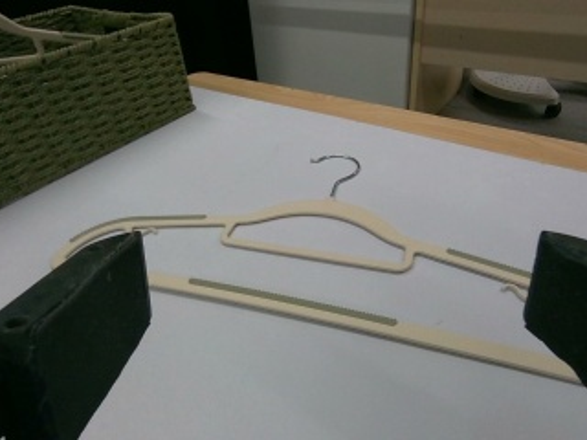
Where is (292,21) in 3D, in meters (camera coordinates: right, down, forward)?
(-0.003, -0.822, 1.640)

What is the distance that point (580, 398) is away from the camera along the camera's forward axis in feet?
0.664

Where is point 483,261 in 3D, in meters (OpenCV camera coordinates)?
(0.135, 0.029, 0.280)

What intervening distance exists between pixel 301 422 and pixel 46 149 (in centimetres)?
38.2

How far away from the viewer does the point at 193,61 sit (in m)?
1.491

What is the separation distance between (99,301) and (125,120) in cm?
45.4

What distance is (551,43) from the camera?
118.8 centimetres

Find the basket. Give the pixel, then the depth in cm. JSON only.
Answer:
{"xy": [30, 101], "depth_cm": 39.3}

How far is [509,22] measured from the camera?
48.25 inches

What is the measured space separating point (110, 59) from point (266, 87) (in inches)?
10.51

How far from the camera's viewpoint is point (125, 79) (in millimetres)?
461

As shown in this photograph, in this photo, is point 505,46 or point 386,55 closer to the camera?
point 505,46

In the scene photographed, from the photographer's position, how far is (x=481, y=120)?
5.639 feet

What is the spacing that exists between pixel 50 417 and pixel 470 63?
156.3 centimetres

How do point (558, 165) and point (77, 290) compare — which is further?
point (558, 165)

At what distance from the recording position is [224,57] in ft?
5.182

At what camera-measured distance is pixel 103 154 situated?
0.470 meters

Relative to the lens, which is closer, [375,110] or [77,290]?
[77,290]
